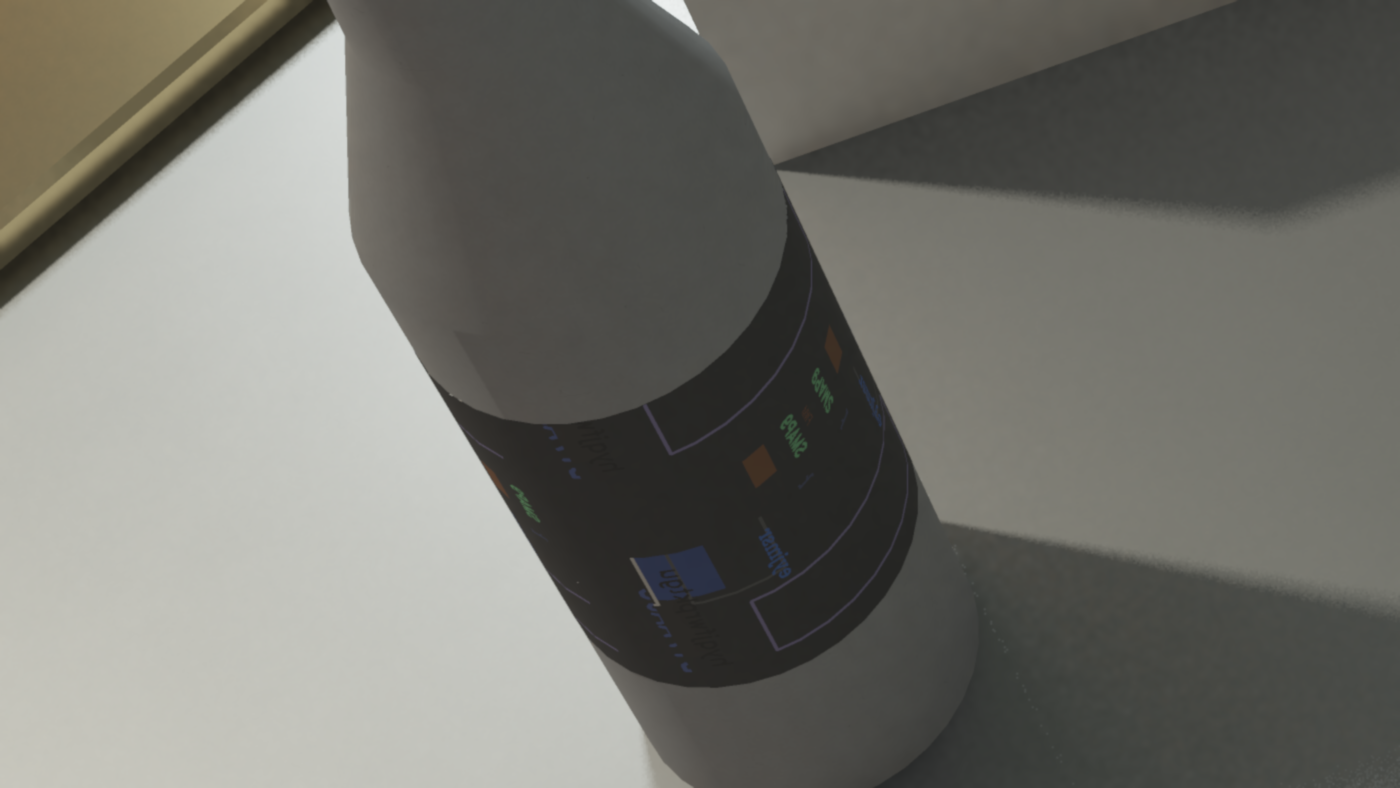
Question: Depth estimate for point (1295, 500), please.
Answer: Somewhere near 75.3cm.

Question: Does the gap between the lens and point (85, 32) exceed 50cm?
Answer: Yes

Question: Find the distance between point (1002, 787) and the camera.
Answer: About 73.8cm.

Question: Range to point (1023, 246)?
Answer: About 80.0cm from the camera.

